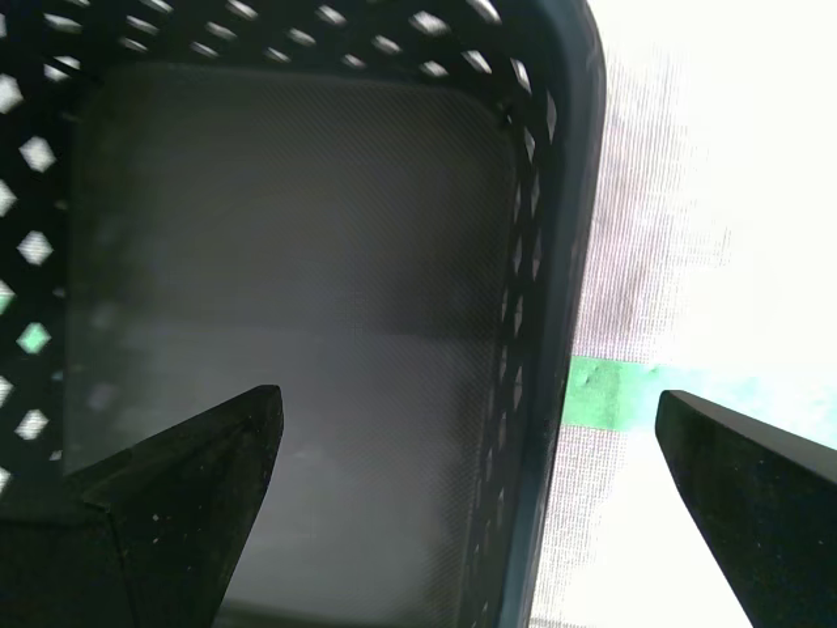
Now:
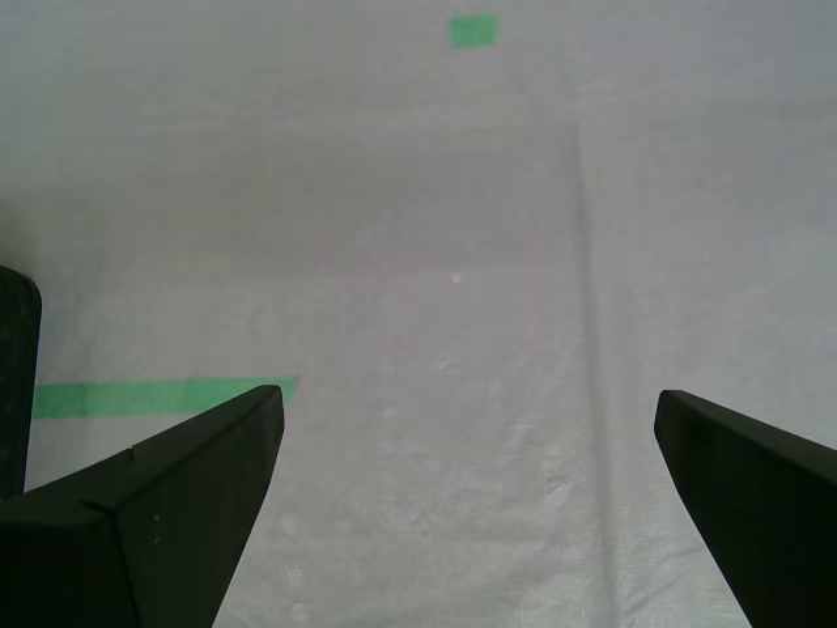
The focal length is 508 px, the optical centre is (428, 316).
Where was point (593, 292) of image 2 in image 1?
out of view
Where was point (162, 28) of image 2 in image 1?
out of view
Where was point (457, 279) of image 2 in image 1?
out of view
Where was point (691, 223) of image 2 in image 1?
out of view
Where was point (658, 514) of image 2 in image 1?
out of view
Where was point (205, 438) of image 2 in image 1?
on the gripper
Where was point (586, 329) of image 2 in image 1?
out of view
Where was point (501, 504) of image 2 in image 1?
out of view
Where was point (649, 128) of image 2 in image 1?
out of view
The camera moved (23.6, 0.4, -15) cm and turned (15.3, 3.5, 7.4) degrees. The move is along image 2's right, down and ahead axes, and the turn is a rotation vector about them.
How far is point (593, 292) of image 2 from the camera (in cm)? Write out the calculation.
Match in image 1: out of view, so can't triangulate
Depth ≈ 27.6 cm
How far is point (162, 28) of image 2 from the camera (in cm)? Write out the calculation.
Match in image 1: out of view, so can't triangulate
Depth ≈ 30.8 cm
